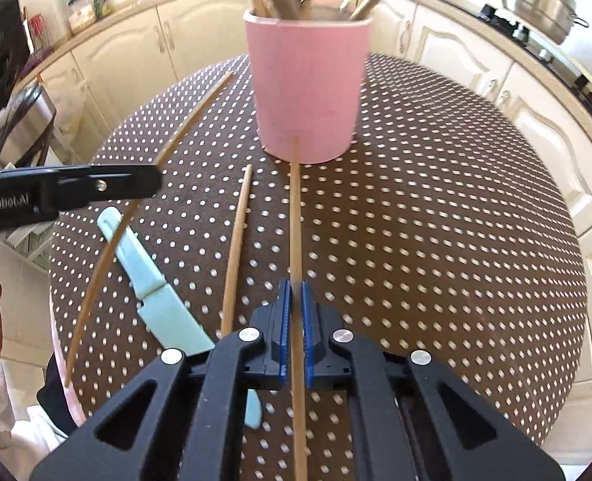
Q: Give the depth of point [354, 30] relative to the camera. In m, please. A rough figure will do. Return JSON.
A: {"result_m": 0.10}
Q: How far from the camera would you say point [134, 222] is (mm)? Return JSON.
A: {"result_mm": 167}
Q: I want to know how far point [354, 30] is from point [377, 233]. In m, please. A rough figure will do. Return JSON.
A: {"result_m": 0.13}
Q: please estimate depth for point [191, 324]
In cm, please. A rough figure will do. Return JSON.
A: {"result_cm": 13}
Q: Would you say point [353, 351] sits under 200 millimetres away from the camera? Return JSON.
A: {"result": true}
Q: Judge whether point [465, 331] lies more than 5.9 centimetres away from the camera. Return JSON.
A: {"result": true}
